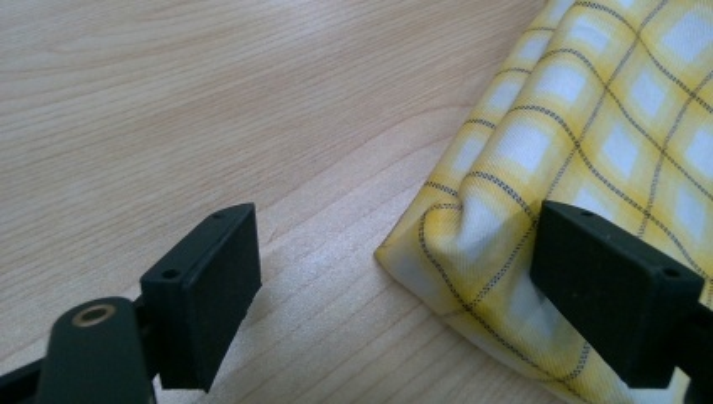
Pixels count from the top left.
Query: Checking: how far is point (505, 308) from my camera right now?
Result: 9.0 cm
Query: What's the as-the-crow-flies distance from point (32, 335) to point (505, 308)?
Result: 13.0 cm
Query: Is point (263, 214) less than 28 cm away from where the picture was taken? (Y/N)
Result: Y
Query: what is distance of point (433, 217) to the camera
Result: 8.8 cm
Query: Work out how far point (458, 298) is from the camera's viewpoint.
Result: 10.0 cm
